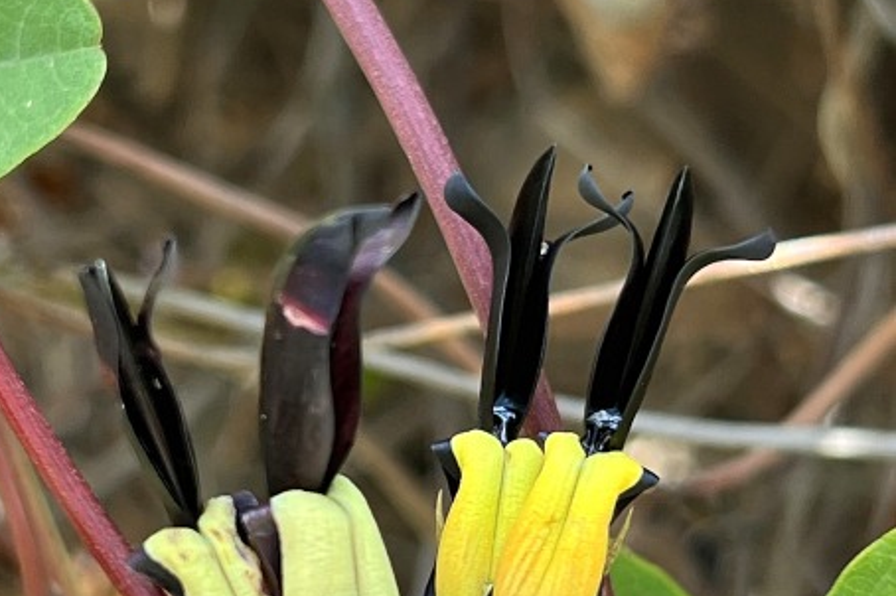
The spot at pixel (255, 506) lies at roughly 22.3 cm from the camera.
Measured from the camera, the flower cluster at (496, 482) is 22.0 cm away.
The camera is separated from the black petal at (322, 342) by 22.2 cm.
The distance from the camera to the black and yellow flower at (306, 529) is 22.1 cm.
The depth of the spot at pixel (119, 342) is 22.5 cm.
